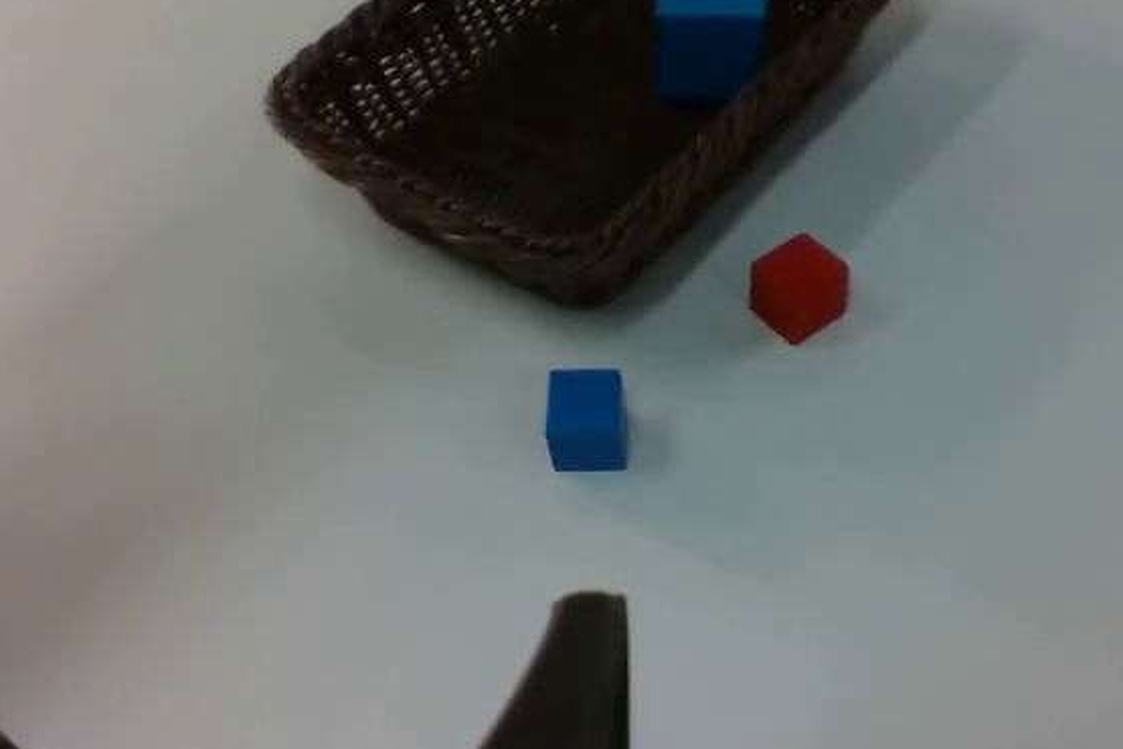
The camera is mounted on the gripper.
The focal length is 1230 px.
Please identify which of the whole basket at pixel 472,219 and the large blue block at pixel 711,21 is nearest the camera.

the whole basket

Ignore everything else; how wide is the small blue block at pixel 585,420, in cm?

2.9 cm

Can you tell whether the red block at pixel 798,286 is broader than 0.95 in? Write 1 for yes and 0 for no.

1

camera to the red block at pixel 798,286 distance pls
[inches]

19.6 in

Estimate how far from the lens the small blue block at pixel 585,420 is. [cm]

45.6 cm

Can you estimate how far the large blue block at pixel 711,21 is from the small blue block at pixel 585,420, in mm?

212 mm

